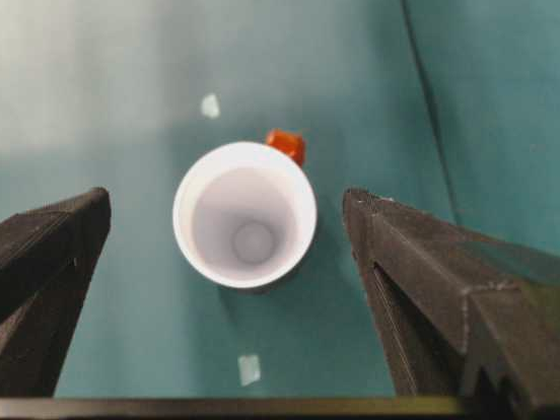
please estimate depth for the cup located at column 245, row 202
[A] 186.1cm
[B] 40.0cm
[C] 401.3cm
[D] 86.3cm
B
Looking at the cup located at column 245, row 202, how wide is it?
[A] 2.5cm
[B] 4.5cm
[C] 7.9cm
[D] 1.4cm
C
